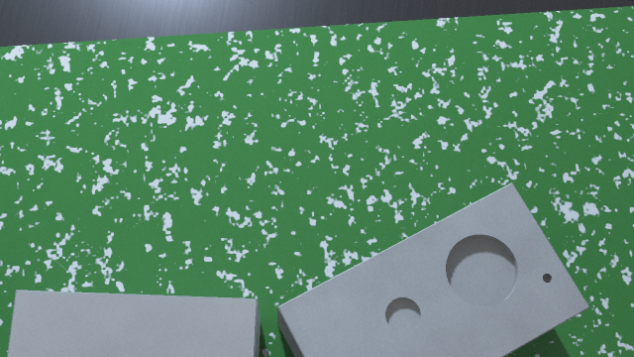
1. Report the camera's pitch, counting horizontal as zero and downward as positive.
about 73 deg
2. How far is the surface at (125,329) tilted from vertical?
about 90 deg
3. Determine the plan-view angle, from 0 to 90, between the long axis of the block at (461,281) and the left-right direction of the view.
about 28 deg
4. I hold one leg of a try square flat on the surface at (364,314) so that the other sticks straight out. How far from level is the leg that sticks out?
about 90 deg
